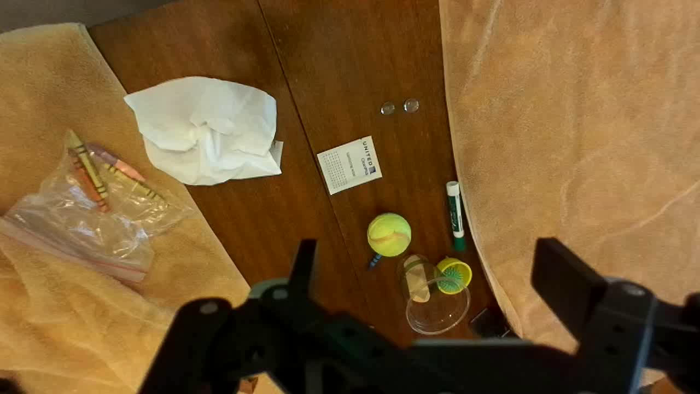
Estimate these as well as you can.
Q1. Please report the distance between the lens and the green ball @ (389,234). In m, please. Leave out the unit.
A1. 0.562

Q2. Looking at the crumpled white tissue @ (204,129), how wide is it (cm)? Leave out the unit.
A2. 15.9

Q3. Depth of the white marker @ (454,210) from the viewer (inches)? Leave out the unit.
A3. 24.3

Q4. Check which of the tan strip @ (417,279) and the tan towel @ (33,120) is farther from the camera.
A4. tan strip

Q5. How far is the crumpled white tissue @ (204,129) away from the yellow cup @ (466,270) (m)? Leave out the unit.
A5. 0.444

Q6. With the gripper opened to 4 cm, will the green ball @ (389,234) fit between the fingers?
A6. No

